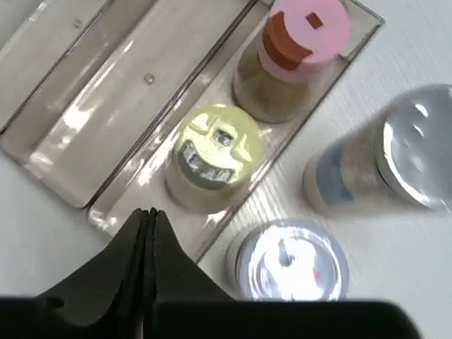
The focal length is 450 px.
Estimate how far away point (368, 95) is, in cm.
36.1
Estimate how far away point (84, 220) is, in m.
0.358
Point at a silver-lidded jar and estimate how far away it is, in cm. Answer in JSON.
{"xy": [436, 151], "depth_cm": 20.3}
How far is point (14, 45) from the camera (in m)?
0.382
